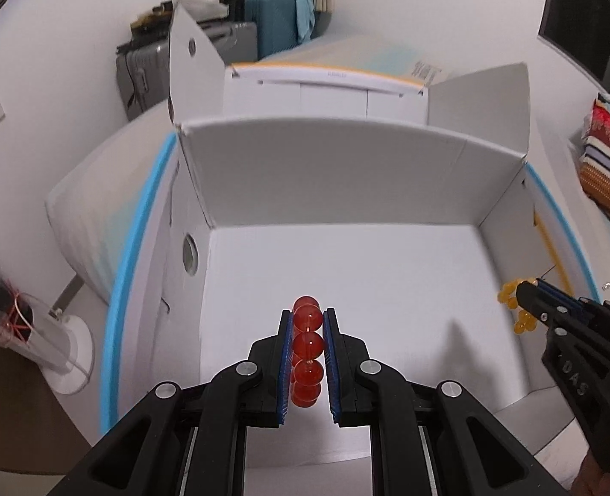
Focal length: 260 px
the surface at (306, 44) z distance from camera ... 831 millimeters
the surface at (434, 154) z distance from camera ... 198 millimeters
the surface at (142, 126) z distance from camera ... 358 millimeters
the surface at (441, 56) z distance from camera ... 829 millimeters
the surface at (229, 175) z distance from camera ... 203 millimeters
